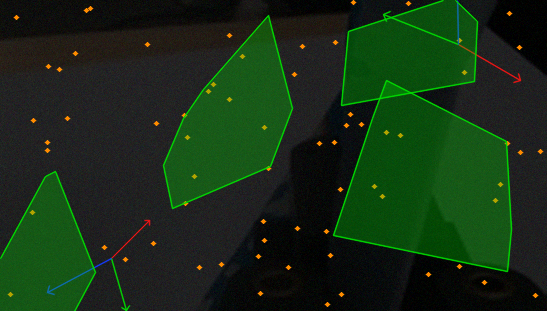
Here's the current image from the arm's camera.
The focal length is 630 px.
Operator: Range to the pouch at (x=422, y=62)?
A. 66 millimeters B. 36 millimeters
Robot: A. 66 millimeters
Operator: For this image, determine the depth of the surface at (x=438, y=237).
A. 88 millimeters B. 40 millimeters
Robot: A. 88 millimeters
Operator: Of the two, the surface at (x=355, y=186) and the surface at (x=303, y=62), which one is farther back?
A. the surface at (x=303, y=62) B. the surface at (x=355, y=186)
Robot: A. the surface at (x=303, y=62)
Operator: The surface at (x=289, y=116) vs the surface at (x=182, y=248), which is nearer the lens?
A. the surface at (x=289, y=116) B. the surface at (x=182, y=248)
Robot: B. the surface at (x=182, y=248)
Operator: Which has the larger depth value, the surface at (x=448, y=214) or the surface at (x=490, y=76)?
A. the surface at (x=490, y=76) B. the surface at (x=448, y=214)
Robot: A. the surface at (x=490, y=76)
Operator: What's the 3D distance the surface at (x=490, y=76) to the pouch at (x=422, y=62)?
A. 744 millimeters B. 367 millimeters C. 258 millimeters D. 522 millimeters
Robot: D. 522 millimeters
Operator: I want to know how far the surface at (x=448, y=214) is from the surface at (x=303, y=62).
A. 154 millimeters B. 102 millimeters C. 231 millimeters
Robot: A. 154 millimeters
